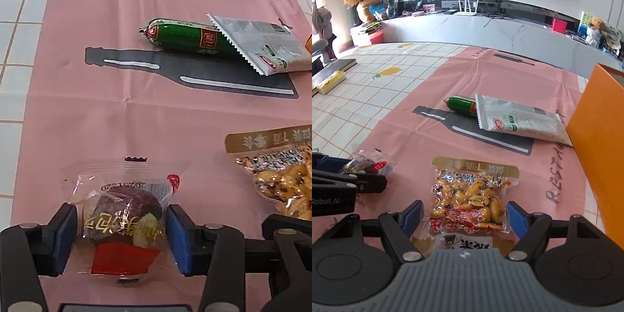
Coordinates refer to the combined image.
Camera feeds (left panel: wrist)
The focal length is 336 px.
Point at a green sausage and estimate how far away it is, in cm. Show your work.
Location: (184, 38)
Opposite edges: (187, 53), (191, 22)
Span in pixels = sqrt((191 - 187)^2 + (53 - 22)^2) = 31 px
Actual span ≈ 2.4 cm
Distance = focal length * actual span / span in pixels = 336 * 2.4 / 31 = 26.0 cm
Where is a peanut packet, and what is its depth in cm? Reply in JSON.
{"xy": [294, 179], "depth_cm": 17.5}
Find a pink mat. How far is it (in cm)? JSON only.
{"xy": [123, 22], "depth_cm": 26.6}
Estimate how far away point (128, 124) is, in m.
0.208
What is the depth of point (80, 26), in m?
0.255
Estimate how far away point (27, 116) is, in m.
0.198
